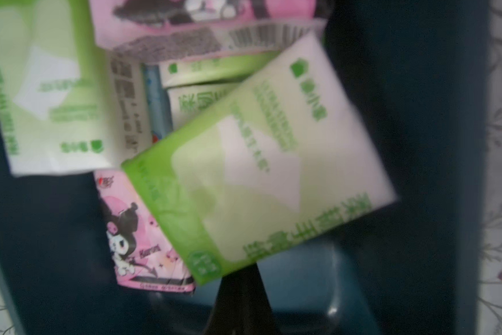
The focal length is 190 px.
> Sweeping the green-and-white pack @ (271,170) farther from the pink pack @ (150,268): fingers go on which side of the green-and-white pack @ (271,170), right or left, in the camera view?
left
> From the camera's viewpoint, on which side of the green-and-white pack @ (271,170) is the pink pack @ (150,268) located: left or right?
left
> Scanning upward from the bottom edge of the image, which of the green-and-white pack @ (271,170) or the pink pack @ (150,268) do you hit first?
the pink pack
